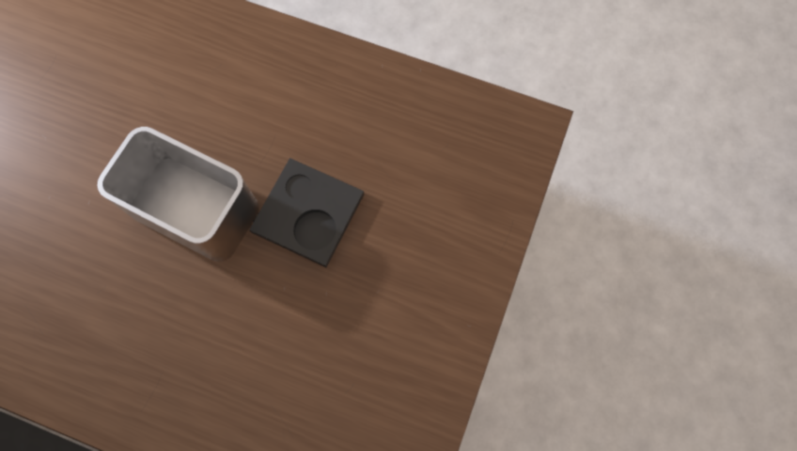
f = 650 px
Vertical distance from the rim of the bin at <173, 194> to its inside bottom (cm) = 8.0cm
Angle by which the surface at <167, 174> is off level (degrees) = 0°
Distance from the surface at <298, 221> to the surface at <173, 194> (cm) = 15.7cm
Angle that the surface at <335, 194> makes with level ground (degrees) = 0°
